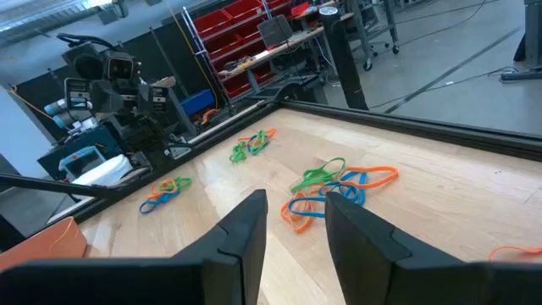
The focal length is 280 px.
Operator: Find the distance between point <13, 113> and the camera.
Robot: Approx. 3.14 m
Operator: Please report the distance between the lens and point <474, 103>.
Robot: Approx. 2.08 m
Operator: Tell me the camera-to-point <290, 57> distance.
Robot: Approx. 3.14 m
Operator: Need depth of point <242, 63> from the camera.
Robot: Approx. 2.84 m
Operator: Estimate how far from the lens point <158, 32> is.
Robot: Approx. 3.11 m
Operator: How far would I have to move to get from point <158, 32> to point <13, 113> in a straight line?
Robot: Approx. 1.93 m
